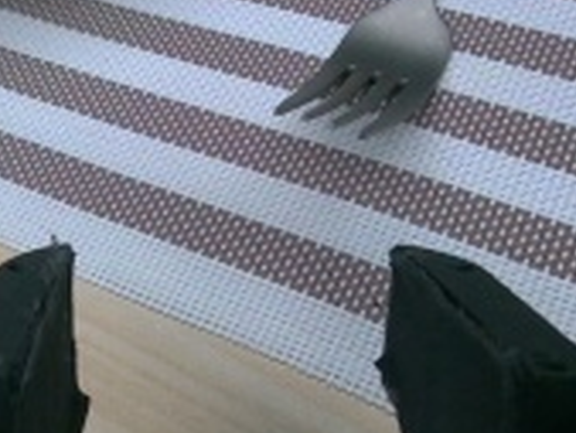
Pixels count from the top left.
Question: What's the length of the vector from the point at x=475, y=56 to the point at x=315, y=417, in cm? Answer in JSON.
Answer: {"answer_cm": 8.9}

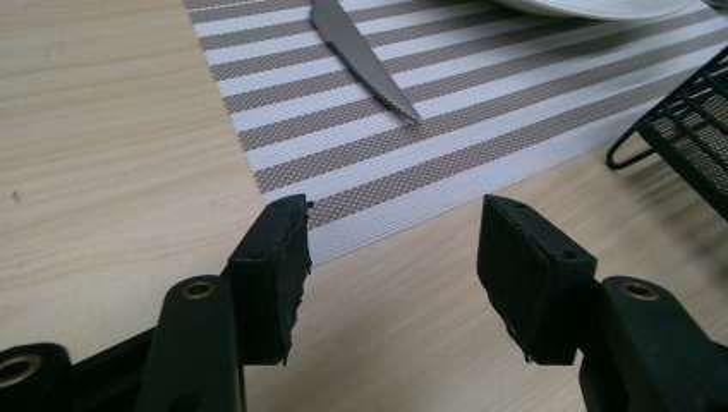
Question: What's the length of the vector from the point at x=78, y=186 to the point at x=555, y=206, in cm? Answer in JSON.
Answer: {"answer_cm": 20.4}

